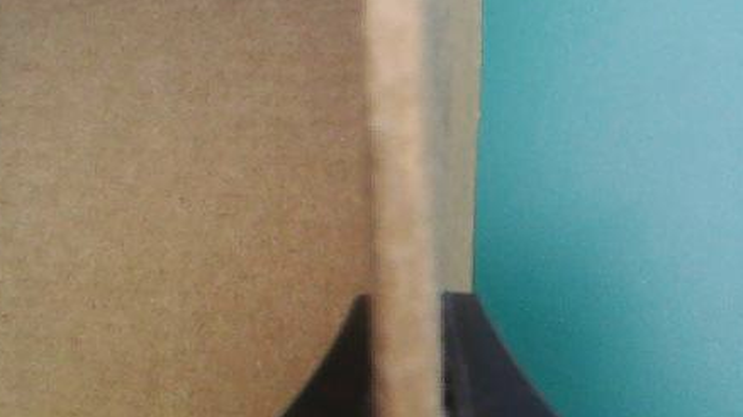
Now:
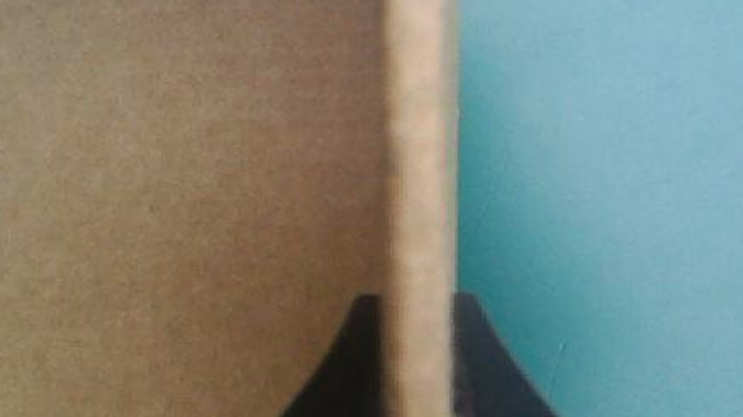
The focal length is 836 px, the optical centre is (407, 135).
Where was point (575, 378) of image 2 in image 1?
out of view
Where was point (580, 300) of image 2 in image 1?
out of view
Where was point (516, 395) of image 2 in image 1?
on the gripper
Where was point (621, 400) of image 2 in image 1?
out of view
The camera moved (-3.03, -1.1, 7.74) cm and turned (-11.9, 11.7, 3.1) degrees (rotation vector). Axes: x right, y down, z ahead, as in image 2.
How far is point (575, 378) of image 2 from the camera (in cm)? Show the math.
Same point in image 1: out of view, so can't triangulate
Depth ≈ 26.0 cm
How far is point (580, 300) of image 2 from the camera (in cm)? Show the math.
Same point in image 1: out of view, so can't triangulate
Depth ≈ 26.2 cm
